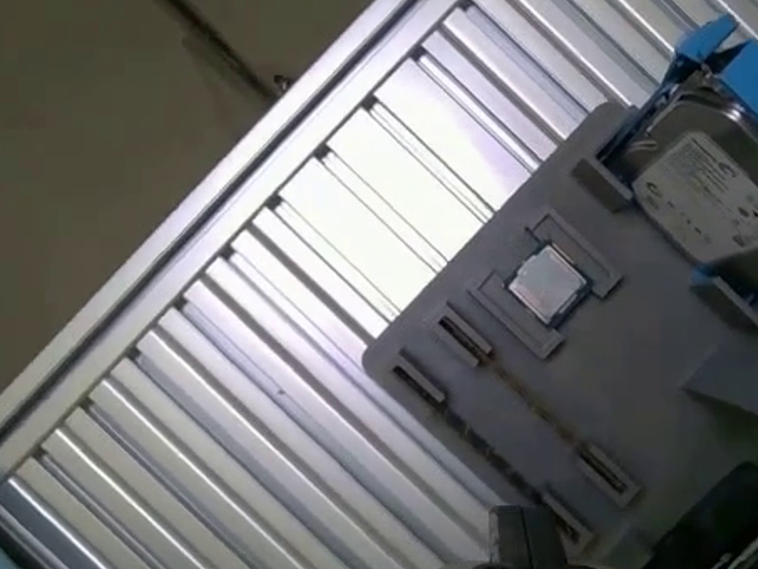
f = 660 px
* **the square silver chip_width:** 4 cm
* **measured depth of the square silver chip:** 36 cm
